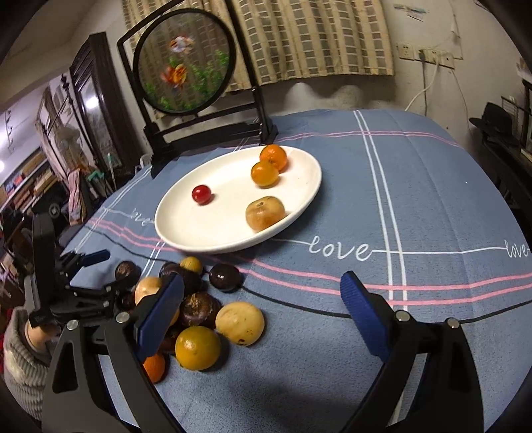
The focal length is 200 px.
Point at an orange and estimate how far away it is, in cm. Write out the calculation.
Position in the image: (274, 154)
Endpoints: (263, 149), (287, 163)
Apparent size = √((287 - 263)² + (163 - 149)²) = 28 px
True size ≈ 4.5 cm
Depth = focal length × true size / apparent size = 200 × 4.5 / 28 = 32.1 cm
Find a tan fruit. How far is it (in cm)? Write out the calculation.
Position in the image: (266, 211)
Endpoints: (246, 221), (282, 203)
Apparent size = √((282 - 246)² + (221 - 203)²) = 40 px
True size ≈ 4.4 cm
Depth = focal length × true size / apparent size = 200 × 4.4 / 40 = 22.0 cm
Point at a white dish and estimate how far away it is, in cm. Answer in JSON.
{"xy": [215, 227], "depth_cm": 27.1}
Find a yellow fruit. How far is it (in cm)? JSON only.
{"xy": [239, 320], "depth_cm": 13.9}
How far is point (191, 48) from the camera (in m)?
0.327
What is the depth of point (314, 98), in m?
0.901
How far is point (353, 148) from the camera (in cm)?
32.2
